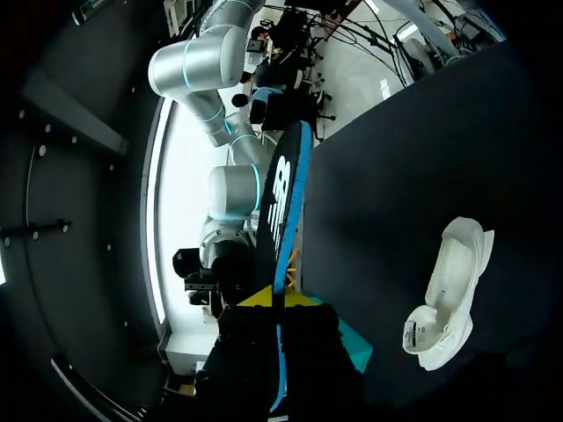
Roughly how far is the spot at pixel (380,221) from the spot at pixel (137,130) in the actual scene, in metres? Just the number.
3.580
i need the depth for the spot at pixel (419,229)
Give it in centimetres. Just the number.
31.0
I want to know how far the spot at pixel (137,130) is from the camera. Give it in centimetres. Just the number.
224.8
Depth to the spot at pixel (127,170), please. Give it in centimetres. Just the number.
225.6
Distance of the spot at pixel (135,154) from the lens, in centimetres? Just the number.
228.3
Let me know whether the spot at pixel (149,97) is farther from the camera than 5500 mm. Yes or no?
no
